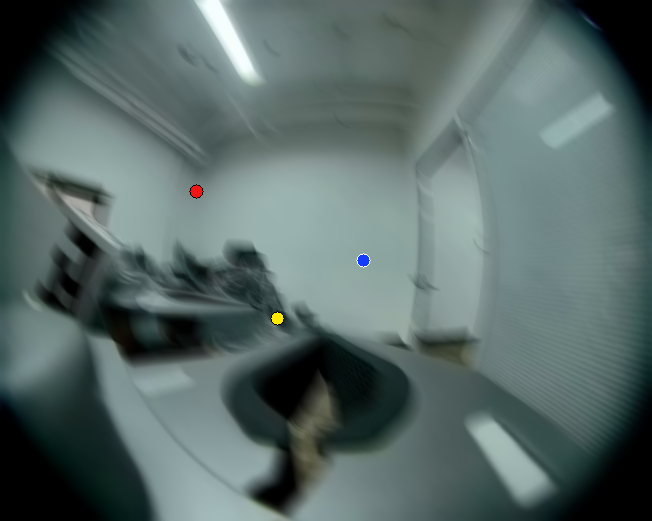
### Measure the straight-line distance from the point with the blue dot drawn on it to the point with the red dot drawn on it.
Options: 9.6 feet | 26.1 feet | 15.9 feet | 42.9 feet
9.6 feet

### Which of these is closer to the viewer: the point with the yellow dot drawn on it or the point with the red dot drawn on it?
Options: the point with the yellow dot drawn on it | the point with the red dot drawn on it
the point with the yellow dot drawn on it

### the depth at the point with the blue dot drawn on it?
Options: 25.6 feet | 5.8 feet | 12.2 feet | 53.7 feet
5.8 feet

